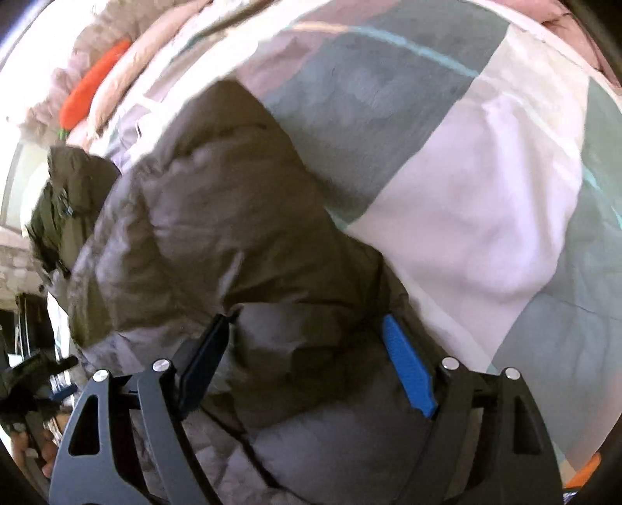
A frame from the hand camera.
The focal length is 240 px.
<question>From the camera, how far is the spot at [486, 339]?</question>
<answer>4.5 inches</answer>
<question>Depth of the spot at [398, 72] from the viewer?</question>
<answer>6.7 inches</answer>
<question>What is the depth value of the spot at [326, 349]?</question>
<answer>4.6 inches</answer>
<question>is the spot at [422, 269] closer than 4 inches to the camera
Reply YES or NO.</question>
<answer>NO</answer>
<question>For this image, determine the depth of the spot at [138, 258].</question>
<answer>5.1 inches</answer>
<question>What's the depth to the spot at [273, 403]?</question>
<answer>5.1 inches</answer>
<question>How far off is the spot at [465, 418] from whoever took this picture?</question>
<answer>1.7 inches</answer>
